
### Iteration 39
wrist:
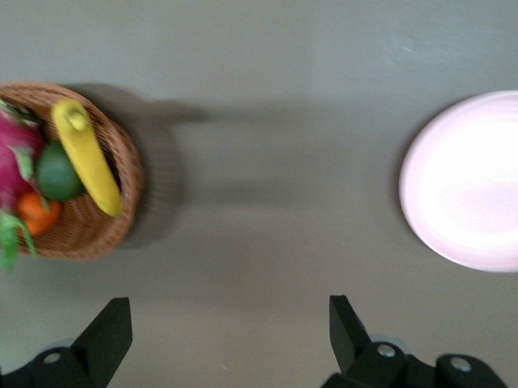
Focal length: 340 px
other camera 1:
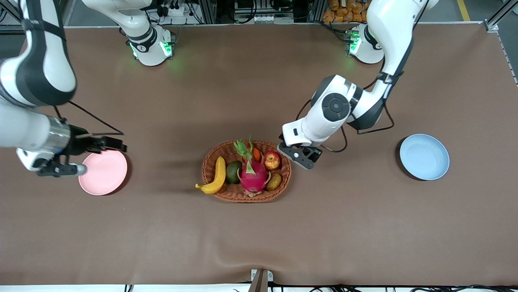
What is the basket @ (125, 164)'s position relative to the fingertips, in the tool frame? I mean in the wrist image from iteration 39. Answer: Left by 5.7 inches / up by 1.9 inches / forward by 10.3 inches

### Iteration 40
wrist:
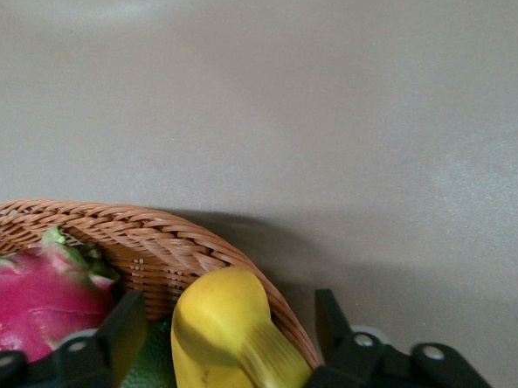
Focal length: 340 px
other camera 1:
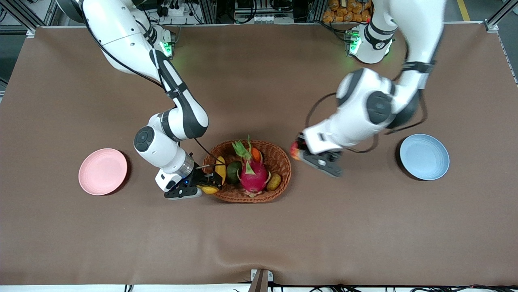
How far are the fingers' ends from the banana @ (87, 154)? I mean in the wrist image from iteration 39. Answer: 12.9 inches
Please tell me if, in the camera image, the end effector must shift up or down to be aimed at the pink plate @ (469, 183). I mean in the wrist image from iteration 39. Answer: Up
